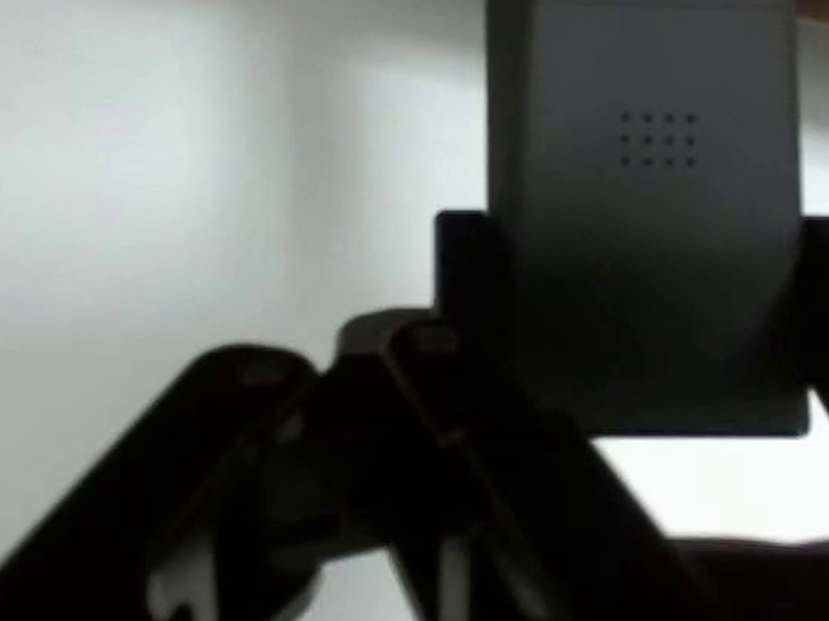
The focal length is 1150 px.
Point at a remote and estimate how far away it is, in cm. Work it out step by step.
Pixel: (661, 61)
Endpoints: (486, 11), (794, 5)
Apparent size = sqrt((794 - 486)^2 + (11 - 5)^2) = 308 px
True size ≈ 4.3 cm
Distance from the camera = focal length * true size / apparent size = 1150 * 4.3 / 308 = 16.1 cm
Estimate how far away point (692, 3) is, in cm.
15.9
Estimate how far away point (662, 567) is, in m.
0.084
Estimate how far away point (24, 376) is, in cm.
37.7
